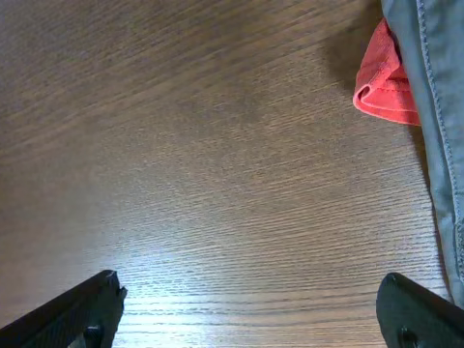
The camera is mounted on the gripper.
Q1. How far ahead, along the approach direction, is the red garment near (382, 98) from the gripper fingers?
[a] 8 centimetres [b] 17 centimetres [c] 4 centimetres
A1. [a]

Q2. Horizontally speaking, is the red garment right of the tool tip?
[a] No [b] Yes
A2. [b]

Q3. How far up or down in the gripper frame must the TCP shift to be aligned with the red garment?
[a] up: 4 centimetres [b] down: 4 centimetres
A3. [a]

